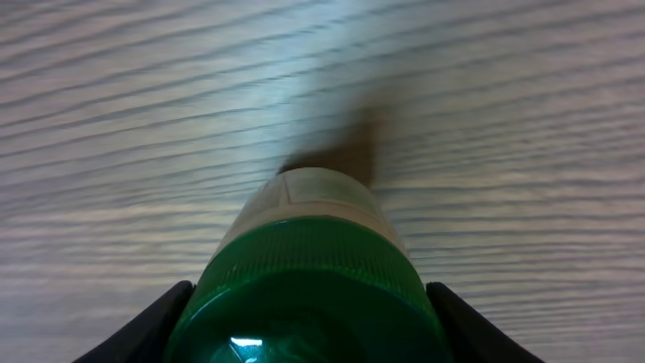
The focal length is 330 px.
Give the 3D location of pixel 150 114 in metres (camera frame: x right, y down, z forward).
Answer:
(-0.087, -0.034, 0.167)

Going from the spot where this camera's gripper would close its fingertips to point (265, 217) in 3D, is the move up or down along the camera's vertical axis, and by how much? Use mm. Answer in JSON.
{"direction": "up", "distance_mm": 24}

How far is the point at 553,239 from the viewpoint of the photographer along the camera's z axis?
17.6cm

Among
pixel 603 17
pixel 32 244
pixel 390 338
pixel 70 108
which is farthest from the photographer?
pixel 32 244

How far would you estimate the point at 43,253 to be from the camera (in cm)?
19.7

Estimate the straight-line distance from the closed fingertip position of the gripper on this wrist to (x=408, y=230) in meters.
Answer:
0.098

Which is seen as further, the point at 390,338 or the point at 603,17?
the point at 603,17

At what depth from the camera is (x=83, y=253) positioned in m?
0.196

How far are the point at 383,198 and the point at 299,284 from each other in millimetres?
114

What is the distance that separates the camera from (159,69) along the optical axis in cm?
16.0

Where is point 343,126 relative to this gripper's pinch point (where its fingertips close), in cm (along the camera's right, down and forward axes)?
(1.2, -6.1, 6.9)

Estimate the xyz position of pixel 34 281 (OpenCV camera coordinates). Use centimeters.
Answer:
(-18.0, 6.4, 20.4)

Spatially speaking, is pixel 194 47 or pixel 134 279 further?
pixel 134 279

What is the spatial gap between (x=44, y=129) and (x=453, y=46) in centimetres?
21.2

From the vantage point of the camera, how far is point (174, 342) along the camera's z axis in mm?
67

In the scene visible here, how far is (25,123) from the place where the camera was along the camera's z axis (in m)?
0.173

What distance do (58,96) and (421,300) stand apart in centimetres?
19.6

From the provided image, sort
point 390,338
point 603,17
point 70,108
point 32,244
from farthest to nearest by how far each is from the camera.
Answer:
point 32,244 > point 70,108 > point 603,17 > point 390,338

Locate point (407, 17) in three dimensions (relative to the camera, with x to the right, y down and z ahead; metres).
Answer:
(0.040, -0.073, 0.147)

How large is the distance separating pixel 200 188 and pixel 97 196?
0.061 meters

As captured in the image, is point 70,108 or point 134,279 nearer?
point 70,108

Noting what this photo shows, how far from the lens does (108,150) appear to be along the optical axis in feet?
0.574

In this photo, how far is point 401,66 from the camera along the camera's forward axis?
0.154 m

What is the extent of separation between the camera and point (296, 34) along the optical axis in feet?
0.499

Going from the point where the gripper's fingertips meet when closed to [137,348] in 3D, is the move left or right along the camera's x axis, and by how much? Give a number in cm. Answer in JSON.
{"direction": "left", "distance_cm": 3.5}

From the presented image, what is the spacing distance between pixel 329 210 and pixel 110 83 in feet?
0.463
